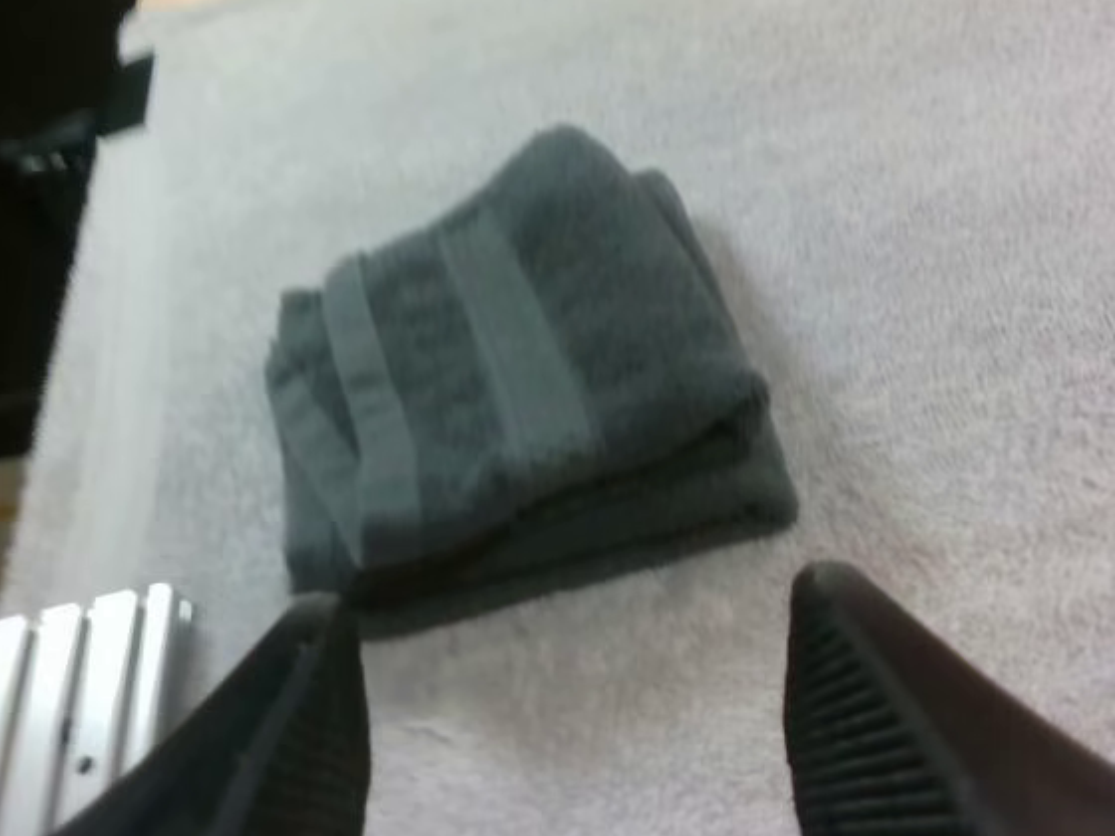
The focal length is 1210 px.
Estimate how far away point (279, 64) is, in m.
0.665
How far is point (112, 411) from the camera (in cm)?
49.8
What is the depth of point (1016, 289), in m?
0.435
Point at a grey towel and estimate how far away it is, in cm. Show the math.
Pixel: (520, 403)
Endpoints: (280, 434), (728, 312)
Apparent span = sqrt((728 - 280)^2 + (434 - 312)^2) = 464 px
Actual span ≈ 15.9 cm
Depth = focal length * actual span / apparent span = 1210 * 15.9 / 464 = 41.5 cm
